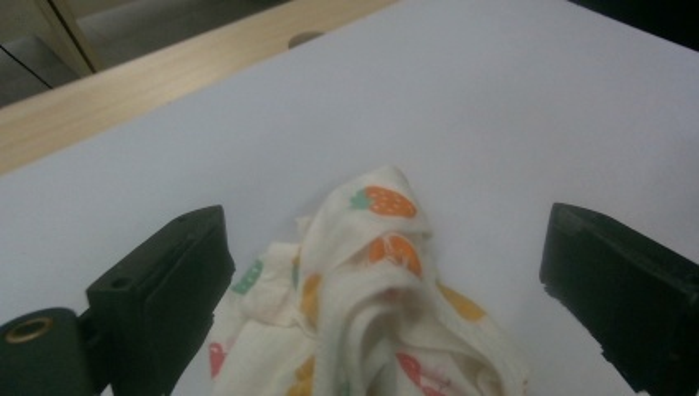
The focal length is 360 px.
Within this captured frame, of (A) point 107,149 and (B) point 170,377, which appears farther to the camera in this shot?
(A) point 107,149

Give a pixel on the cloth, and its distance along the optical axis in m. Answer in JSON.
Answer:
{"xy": [371, 314], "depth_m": 0.107}

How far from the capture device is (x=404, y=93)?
0.28m

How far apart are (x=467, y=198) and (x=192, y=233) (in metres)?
0.18

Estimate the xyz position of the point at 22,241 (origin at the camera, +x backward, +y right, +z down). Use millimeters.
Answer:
(-189, -174, 23)

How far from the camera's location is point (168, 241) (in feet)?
0.25

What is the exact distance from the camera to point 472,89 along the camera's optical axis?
28.4cm

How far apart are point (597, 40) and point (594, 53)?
2.5 centimetres

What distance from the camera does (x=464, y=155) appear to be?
242 mm

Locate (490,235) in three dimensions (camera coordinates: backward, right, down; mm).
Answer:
(-206, 81, 21)

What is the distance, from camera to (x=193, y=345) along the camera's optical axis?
0.244 ft

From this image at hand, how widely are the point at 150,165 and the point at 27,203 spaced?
67 mm

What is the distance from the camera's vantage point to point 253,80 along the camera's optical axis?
276mm

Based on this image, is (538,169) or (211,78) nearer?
(538,169)

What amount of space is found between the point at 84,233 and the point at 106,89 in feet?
0.51

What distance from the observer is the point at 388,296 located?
11.3cm

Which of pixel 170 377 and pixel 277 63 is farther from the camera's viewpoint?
pixel 277 63

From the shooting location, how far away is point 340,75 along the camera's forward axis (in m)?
0.29
